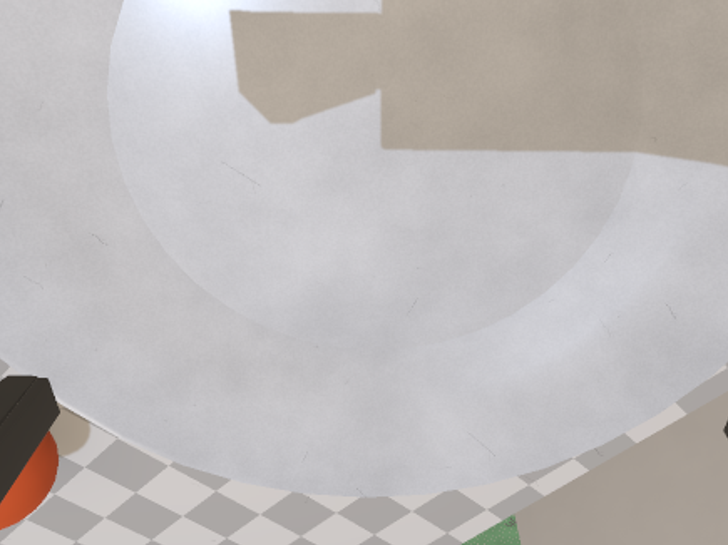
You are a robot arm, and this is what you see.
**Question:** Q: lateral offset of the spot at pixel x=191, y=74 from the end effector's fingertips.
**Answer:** Close to 2.2 inches left.

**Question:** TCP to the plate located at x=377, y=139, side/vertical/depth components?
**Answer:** 0.2 inches left, 0.2 inches up and 3.9 inches forward.

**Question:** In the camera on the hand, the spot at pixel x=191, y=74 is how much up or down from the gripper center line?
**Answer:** Looks like 1.0 inches up.

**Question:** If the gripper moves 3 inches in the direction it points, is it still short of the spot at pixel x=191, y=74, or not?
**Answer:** yes

